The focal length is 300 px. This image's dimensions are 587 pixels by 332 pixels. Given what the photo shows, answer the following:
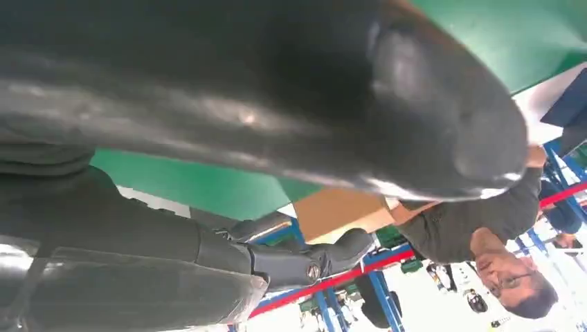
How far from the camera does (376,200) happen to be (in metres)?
0.68

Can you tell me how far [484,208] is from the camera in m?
1.13

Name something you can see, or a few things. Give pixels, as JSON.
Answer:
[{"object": "green table", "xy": [208, 183]}]

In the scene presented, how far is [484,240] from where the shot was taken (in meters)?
1.11

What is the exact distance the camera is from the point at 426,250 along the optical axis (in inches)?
47.90

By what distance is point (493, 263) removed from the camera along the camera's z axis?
105.5cm
